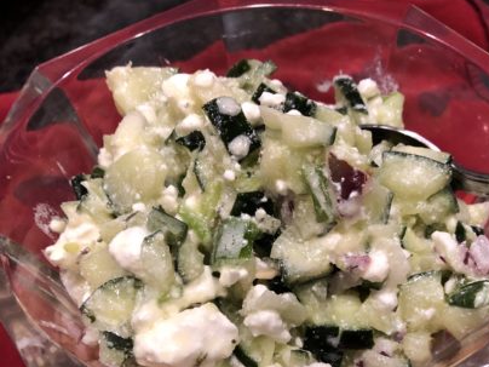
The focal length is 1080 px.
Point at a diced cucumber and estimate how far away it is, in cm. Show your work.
Position in the image: (413, 175)
Edge pixels: (379, 170), (449, 179)
Size in pixels = sqrt((449 - 379)^2 + (179 - 170)^2) = 71 px
Real size ≈ 1.5 cm
Depth = focal length * real size / size in pixels = 1080 * 1.5 / 71 = 22.8 cm
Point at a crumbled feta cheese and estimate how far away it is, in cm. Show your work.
Position in the image: (187, 339)
Edge pixels: (134, 353), (236, 327)
Size in pixels = sqrt((236 - 134)^2 + (353 - 327)^2) = 105 px
Real size ≈ 2.0 cm
Depth = focal length * real size / size in pixels = 1080 * 2.0 / 105 = 20.6 cm
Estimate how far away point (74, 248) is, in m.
0.231
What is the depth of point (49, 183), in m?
0.258
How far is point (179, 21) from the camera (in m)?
0.279
